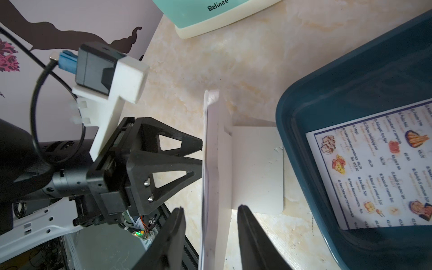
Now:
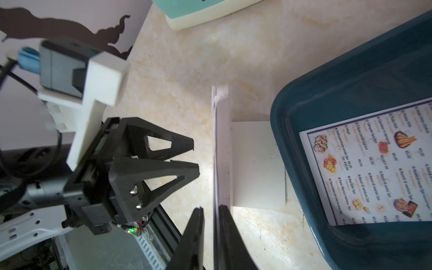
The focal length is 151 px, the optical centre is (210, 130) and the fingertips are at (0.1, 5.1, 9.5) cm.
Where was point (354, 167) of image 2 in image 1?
[364, 168]
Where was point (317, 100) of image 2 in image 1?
[323, 101]
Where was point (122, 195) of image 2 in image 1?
[137, 186]
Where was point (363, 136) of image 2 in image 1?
[372, 136]
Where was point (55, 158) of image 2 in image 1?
[77, 151]
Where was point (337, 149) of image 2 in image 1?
[346, 149]
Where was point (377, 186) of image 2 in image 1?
[390, 188]
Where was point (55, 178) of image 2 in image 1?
[77, 168]
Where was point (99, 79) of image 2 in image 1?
[124, 78]
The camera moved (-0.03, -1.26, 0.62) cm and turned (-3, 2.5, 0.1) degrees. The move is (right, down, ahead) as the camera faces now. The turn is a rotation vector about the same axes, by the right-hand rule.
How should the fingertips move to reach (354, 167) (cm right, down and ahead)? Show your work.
Match in image 1: (364, 168)
Lens distortion: small
Without the rotation = (364, 168) rotated by (3, -2.5, -0.1) degrees = (350, 158)
Parallax in y = 158 - 167 = -9 px, too small to triangulate
Depth ≈ 22.6 cm
Right of the camera ≈ 21.5 cm
Down from the camera ≈ 5.3 cm
Offset = (right, down, depth) - fingertips = (21.5, 5.3, 22.6) - (0.1, 5.1, 9.5) = (21.4, 0.2, 13.1) cm
Between the fingers? no
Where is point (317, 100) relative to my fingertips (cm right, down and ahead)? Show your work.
Match in image 1: (323, 101)
Lens distortion: small
Without the rotation = (323, 101) rotated by (3, -2.5, -0.1) degrees = (314, 94)
Parallax in y = 94 - 100 = -6 px, too small to triangulate
Depth ≈ 24.8 cm
Right of the camera ≈ 17.6 cm
Down from the camera ≈ -4.5 cm
Offset = (right, down, depth) - fingertips = (17.6, -4.5, 24.8) - (0.1, 5.1, 9.5) = (17.5, -9.6, 15.3) cm
Between the fingers? no
